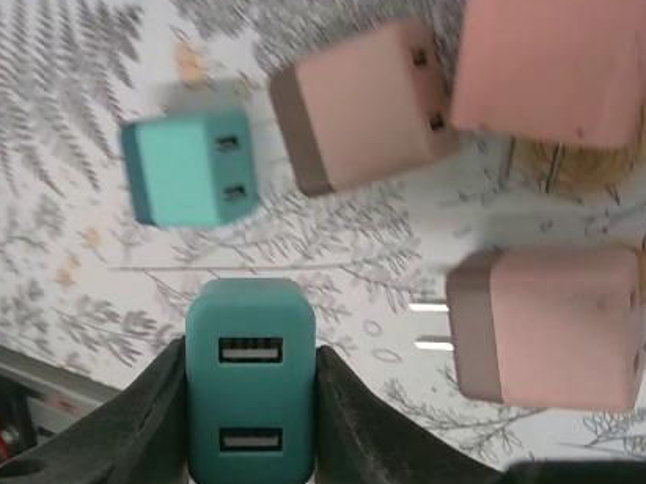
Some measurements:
1. For the brownish-pink plug seen at (360, 107) to end up at the small teal cube plug seen at (187, 172), does it shift right or left?
left
2. Does moving the salmon-pink block plug seen at (560, 44) to where the fern-print table cover seen at (40, 110) is mean moving it farther from the camera or closer to the camera?
farther
3. To reach the salmon-pink block plug seen at (560, 44) in this image, which way should the small teal cube plug seen at (187, 172) go vertically?
up
4. To reach the salmon-pink block plug seen at (560, 44), which way would the small teal cube plug seen at (187, 172) need to slide across the image, right or left?
right
5. The gripper's maximum opening is 3 cm. Is the brownish-pink plug seen at (360, 107) too wide to go between the fingers? (Y/N)
Y
